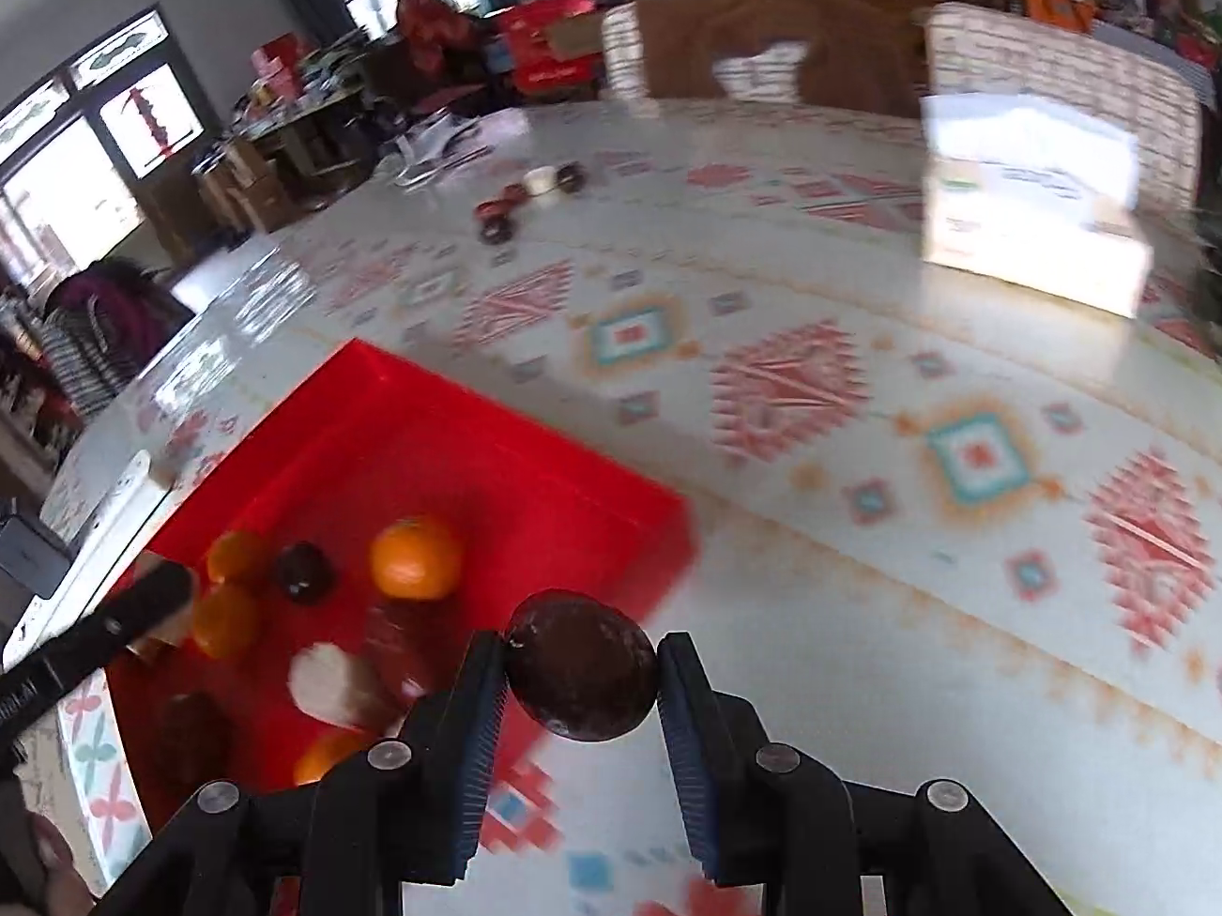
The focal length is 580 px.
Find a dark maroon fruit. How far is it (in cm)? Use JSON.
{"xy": [581, 676], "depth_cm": 11.4}
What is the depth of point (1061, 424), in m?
0.19
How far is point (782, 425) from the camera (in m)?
0.23
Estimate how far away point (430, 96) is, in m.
2.76
